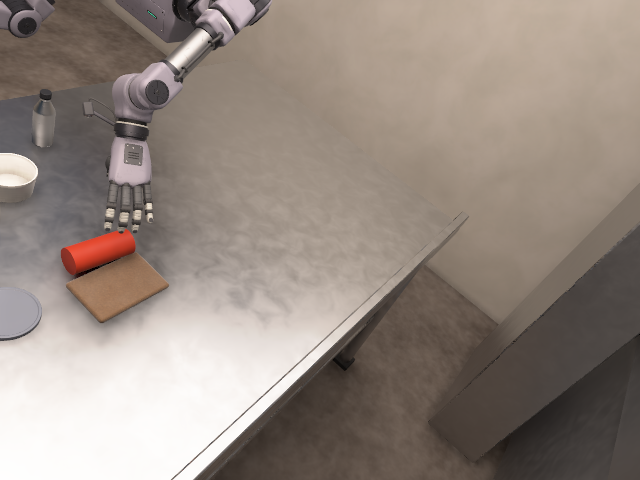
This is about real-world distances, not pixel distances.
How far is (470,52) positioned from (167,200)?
182.7 cm

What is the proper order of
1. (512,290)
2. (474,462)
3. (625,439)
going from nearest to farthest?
(625,439), (474,462), (512,290)

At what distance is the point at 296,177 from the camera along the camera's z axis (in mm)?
1715

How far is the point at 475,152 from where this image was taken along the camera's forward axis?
2.763 m

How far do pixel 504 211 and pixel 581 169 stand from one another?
42.7 centimetres

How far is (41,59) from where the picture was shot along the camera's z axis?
3.137 metres

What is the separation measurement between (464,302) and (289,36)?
1.850 metres

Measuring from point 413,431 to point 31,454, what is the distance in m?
1.740

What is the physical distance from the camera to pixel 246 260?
1.363 meters

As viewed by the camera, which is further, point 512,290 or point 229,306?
point 512,290

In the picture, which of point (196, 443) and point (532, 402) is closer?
point (196, 443)

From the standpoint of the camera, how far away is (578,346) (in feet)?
6.008

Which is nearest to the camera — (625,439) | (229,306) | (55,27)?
(229,306)

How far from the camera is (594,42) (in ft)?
7.526

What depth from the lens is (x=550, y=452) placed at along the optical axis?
6.366 ft

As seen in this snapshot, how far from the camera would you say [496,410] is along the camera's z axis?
2.120 metres

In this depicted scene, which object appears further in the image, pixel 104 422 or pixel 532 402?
pixel 532 402

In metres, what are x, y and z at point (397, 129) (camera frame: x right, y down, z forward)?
(0.429, -0.612, 2.961)

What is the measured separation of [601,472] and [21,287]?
155.9cm

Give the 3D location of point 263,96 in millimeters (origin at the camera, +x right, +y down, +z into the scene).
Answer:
(-212, -539, 2008)

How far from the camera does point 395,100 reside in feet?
9.528

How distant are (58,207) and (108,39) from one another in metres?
2.787

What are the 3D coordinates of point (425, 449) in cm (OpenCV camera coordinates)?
(44.4, 88.2, 225.3)
